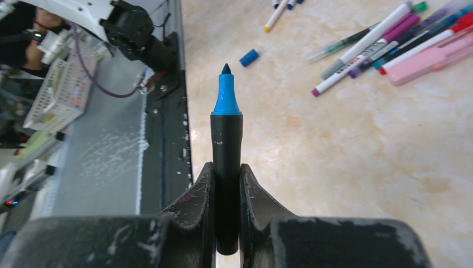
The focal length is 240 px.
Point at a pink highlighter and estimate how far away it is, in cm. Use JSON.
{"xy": [452, 49], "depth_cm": 23.5}
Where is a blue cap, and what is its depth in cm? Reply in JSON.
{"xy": [251, 55], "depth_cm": 40.0}
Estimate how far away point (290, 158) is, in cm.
30.0
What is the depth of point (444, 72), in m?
0.240
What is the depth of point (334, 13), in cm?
35.0
